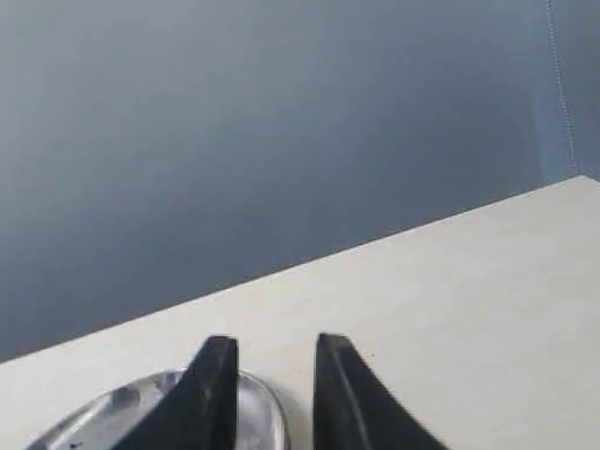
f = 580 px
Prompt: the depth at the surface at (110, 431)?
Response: 516 millimeters

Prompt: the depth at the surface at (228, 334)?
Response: 616 millimeters

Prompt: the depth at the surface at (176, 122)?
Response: 896 millimeters

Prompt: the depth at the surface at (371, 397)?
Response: 91 millimeters

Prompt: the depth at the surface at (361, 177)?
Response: 960 millimeters

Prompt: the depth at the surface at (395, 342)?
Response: 519 millimeters

